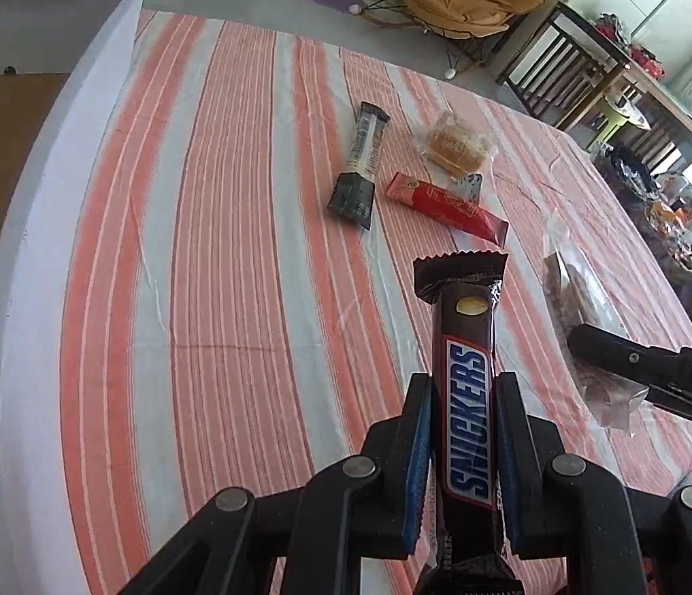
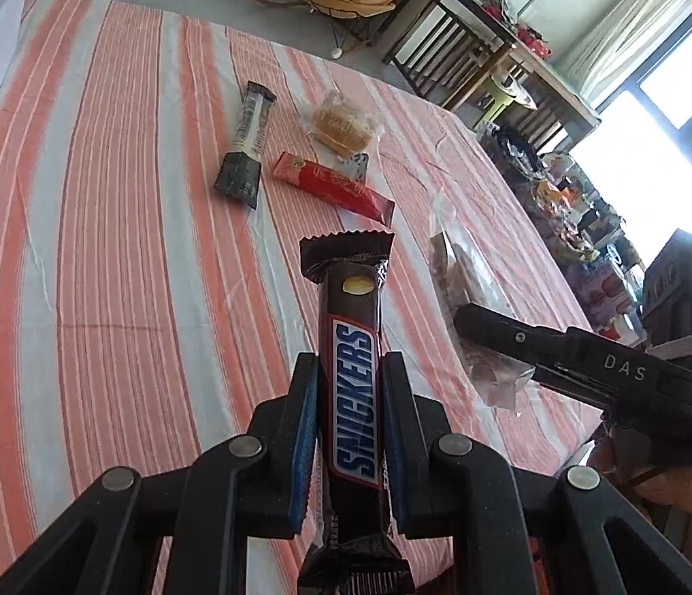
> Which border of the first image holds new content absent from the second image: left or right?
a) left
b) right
a
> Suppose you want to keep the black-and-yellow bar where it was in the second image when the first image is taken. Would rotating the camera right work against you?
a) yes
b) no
b
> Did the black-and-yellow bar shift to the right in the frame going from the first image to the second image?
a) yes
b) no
b
